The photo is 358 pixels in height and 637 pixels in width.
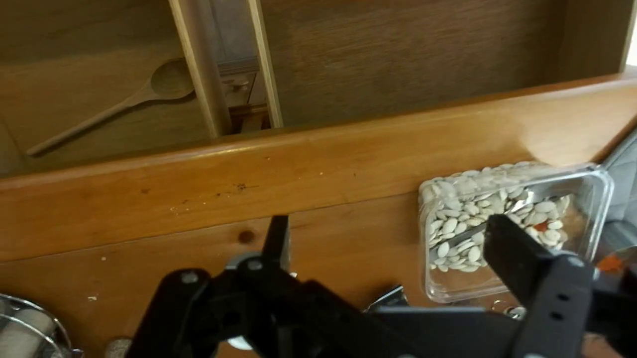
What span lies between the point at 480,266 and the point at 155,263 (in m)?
0.361

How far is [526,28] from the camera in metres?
0.572

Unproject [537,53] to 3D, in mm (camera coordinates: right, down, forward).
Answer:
(352, -205, 590)

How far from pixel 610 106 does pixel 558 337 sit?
0.402 meters

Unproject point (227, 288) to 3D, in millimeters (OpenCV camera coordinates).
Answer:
(-28, 33, 112)

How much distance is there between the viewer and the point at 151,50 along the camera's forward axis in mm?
547

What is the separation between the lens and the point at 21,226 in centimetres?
37.3

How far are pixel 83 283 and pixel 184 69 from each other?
32.7 cm

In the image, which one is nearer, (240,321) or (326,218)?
(240,321)

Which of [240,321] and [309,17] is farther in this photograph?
[309,17]

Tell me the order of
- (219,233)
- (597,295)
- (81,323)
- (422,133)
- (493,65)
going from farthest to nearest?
(493,65), (81,323), (219,233), (422,133), (597,295)

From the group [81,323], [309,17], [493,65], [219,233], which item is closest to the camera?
[219,233]

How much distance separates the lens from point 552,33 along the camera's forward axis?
0.578 meters

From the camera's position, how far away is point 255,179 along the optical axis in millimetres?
373

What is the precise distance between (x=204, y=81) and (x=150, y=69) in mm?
145

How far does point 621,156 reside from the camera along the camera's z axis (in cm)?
39.2

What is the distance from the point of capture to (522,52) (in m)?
0.588

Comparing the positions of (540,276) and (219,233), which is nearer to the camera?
(540,276)

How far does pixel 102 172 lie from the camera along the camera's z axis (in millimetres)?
356

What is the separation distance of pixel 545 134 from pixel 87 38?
2.013 feet

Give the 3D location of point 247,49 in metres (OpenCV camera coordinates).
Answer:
(-0.217, -0.393, 1.096)

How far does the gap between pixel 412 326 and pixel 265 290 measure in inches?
1.60

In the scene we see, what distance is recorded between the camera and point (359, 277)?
1.479 feet
